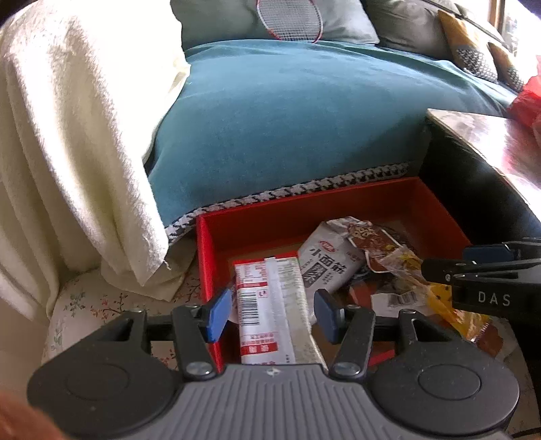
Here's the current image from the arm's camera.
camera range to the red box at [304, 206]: 11.0 inches
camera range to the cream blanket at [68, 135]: 5.6 inches
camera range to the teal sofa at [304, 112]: 9.5 inches
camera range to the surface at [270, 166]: 9.8 inches
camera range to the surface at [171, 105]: 10.7 inches
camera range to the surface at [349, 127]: 10.1 inches
